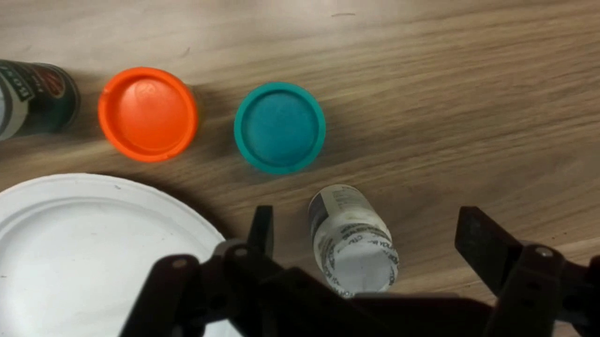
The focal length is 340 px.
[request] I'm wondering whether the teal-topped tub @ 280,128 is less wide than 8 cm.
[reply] yes
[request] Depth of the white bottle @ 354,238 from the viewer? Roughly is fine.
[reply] roughly 18 cm
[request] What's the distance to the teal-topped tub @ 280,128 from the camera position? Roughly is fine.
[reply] roughly 20 cm
